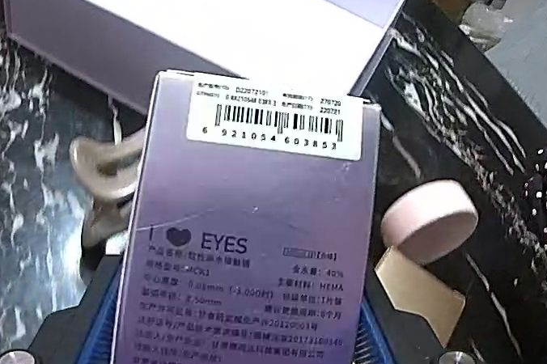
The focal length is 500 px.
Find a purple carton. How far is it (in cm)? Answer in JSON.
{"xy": [253, 206], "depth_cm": 10.0}
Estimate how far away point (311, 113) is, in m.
0.105
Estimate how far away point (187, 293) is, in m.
0.095
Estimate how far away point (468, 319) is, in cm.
23.2
